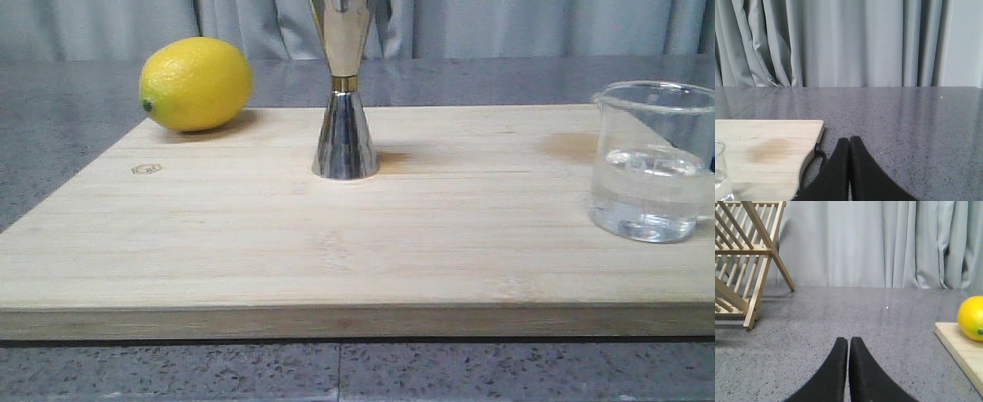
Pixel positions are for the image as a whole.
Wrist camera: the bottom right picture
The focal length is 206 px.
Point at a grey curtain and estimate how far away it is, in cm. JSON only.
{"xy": [883, 242], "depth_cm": 67.9}
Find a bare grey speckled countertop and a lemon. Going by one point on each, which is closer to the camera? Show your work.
Bare grey speckled countertop: at (840, 313), depth ~ 48.0 cm
Lemon: at (971, 317), depth ~ 30.7 cm
Comparison: 30.7 < 48.0
Closer to the camera: lemon
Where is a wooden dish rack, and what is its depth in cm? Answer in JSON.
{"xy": [744, 263], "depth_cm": 47.7}
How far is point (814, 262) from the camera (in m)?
0.701
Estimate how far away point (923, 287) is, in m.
0.707
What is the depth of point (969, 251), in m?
0.668
